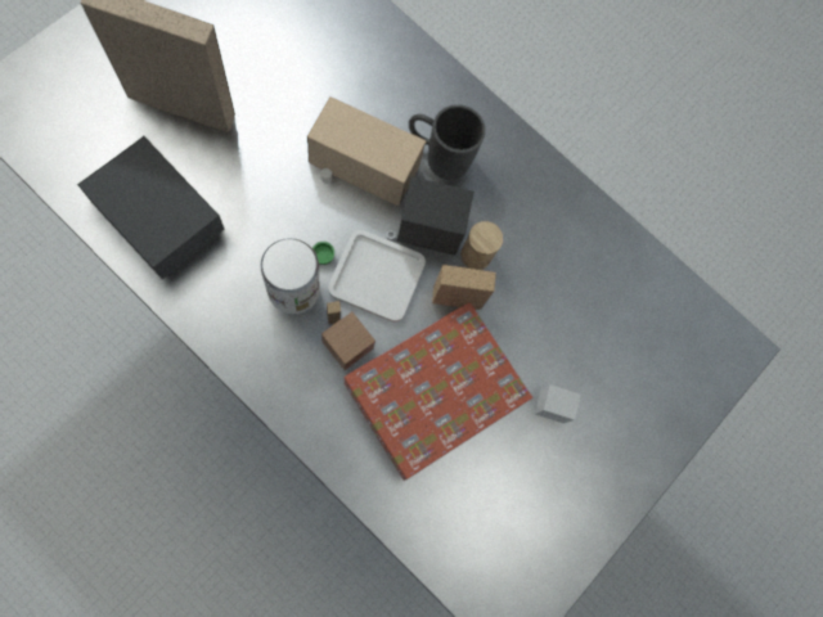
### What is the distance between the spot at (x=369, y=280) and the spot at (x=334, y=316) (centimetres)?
about 8.6 centimeters

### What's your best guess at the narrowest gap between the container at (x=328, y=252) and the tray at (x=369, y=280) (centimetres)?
about 0.9 centimeters

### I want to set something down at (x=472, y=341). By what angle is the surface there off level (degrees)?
about 0°

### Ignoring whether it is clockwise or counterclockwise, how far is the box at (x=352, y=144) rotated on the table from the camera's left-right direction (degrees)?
about 25°

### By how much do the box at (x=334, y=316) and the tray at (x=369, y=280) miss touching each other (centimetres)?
about 1.7 centimeters

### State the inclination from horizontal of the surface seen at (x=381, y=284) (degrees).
about 0°

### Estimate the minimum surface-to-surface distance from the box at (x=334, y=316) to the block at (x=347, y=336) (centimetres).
about 0.6 centimeters

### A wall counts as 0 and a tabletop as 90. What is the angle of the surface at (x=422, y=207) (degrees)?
about 90°

